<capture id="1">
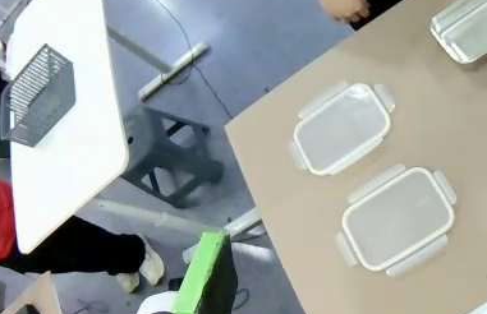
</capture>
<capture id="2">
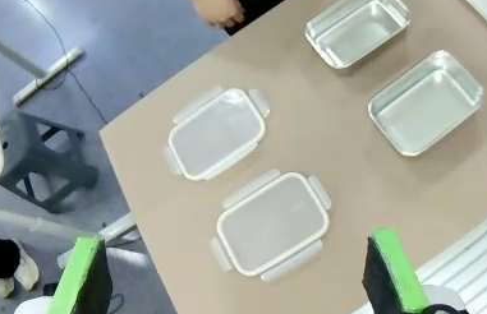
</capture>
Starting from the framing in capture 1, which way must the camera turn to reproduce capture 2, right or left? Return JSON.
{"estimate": "right"}
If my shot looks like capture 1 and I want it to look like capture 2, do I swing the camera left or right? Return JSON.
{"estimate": "right"}
